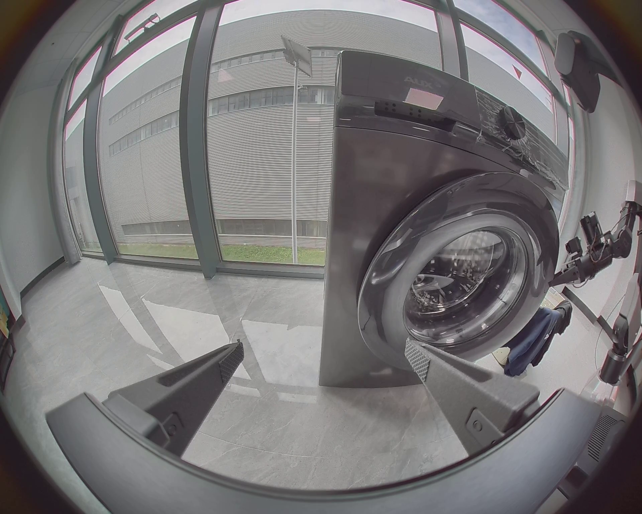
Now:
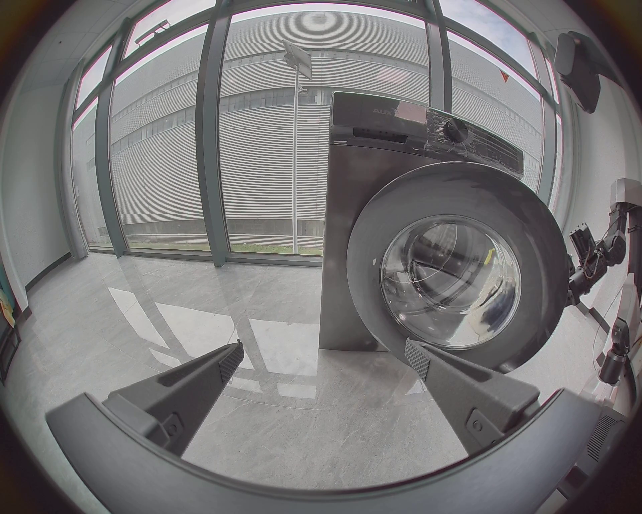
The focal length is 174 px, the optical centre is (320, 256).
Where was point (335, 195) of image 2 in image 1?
[343, 209]
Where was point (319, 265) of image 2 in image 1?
[318, 275]
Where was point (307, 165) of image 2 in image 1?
[308, 165]
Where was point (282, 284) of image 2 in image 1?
[277, 301]
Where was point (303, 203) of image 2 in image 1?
[303, 204]
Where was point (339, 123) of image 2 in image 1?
[351, 94]
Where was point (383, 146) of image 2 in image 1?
[420, 134]
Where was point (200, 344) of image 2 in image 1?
hidden
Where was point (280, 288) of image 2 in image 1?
[275, 305]
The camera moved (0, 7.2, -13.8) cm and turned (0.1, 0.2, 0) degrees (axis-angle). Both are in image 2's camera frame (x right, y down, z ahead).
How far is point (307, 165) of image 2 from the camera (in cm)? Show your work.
Same point in image 1: (308, 165)
Lens distortion: too large to triangulate
Depth by eye ≈ 102.3 cm
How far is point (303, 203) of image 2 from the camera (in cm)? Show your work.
Same point in image 1: (303, 204)
Lens distortion: small
Without the rotation = (303, 204) rotated by (-0.1, -0.2, 0) degrees = (302, 204)
Disparity in x = 302 − 303 = -1 px, too small to triangulate
Depth by eye ≈ 113.9 cm
